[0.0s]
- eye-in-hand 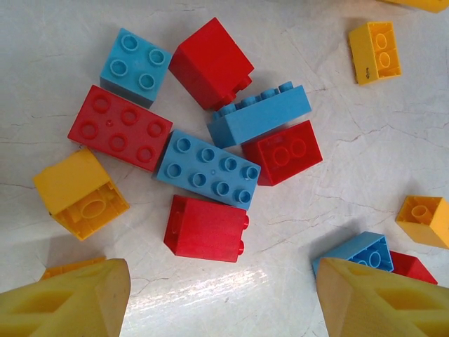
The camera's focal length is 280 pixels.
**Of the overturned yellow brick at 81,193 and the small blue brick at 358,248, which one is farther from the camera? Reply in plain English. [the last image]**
I'd go with the small blue brick.

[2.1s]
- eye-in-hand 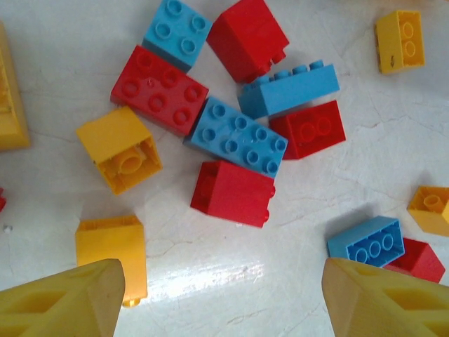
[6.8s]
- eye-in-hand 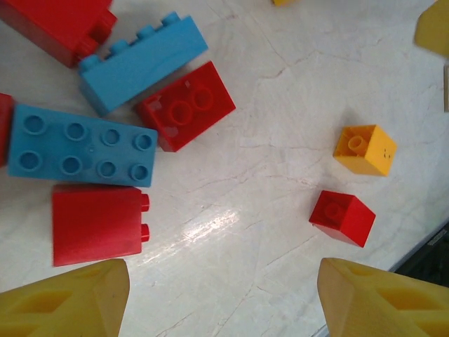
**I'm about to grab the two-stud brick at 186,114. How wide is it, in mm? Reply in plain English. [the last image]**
I'd put it at 32 mm.

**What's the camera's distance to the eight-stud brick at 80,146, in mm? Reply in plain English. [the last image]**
About 130 mm.

